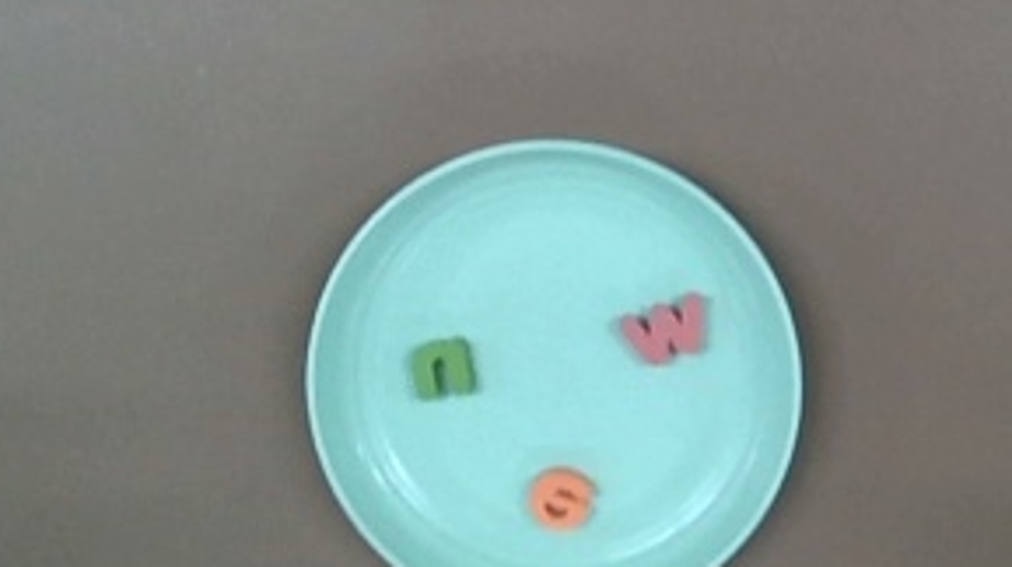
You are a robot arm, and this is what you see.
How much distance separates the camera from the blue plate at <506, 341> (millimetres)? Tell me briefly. In this image, the depth of the blue plate at <506, 341> is roughly 561 millimetres.
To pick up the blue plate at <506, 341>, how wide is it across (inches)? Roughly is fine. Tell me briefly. The real width of the blue plate at <506, 341> is roughly 8 inches.
